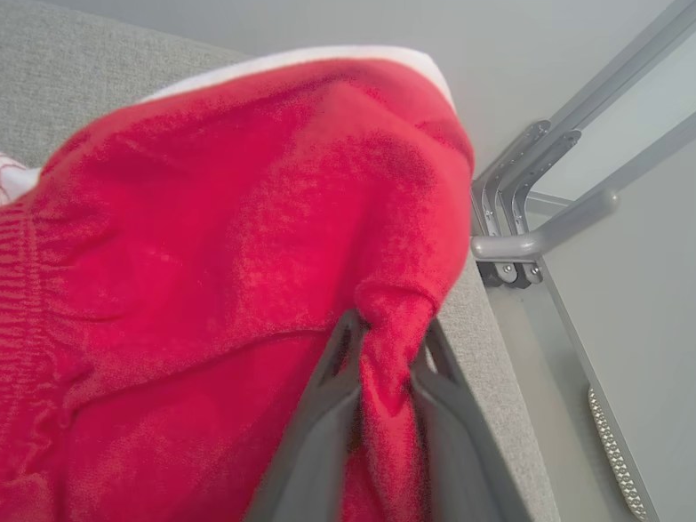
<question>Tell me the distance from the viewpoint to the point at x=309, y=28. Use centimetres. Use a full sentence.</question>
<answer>The point at x=309, y=28 lies at roughly 49.4 centimetres from the camera.</answer>
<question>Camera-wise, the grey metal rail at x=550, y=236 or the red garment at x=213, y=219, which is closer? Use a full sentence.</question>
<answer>In this photo, of the grey metal rail at x=550, y=236 and the red garment at x=213, y=219, the one closer to the camera is the red garment.</answer>
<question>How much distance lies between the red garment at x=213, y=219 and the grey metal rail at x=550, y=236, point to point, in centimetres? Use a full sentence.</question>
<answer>Measured point to point, the red garment at x=213, y=219 and the grey metal rail at x=550, y=236 are 70.8 centimetres apart.</answer>
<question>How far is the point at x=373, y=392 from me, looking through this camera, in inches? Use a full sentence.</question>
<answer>From where the picture was taken, the point at x=373, y=392 is about 2.9 inches away.</answer>
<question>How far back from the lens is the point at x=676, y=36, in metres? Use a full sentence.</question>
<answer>From the viewpoint of this photo, the point at x=676, y=36 is 0.522 metres away.</answer>
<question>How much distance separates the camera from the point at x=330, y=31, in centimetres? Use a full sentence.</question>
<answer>The point at x=330, y=31 appears at a camera distance of 50.0 centimetres.</answer>
